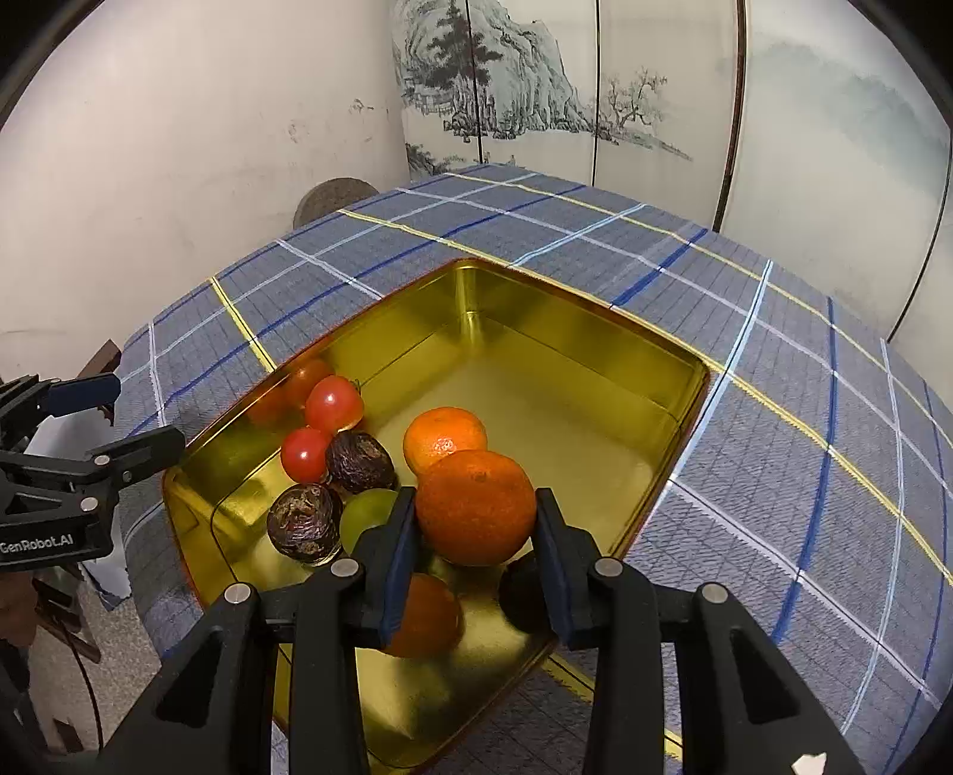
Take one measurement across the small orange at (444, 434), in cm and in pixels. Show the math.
Real span ≈ 3.8 cm
Edge pixels: (403, 451), (479, 421)
Span in the image = sqrt((479 - 403)^2 + (451 - 421)^2) = 82 px
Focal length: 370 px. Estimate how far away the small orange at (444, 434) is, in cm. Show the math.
Distance from the camera = focal length * real span / span in the image = 370 * 3.8 / 82 = 17.1 cm
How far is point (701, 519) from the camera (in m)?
0.155
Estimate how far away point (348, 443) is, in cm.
16.2
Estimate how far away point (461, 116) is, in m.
1.099
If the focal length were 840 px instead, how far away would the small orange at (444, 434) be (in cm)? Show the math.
Distance from the camera = focal length * real span / span in the image = 840 * 3.8 / 82 = 38.9 cm
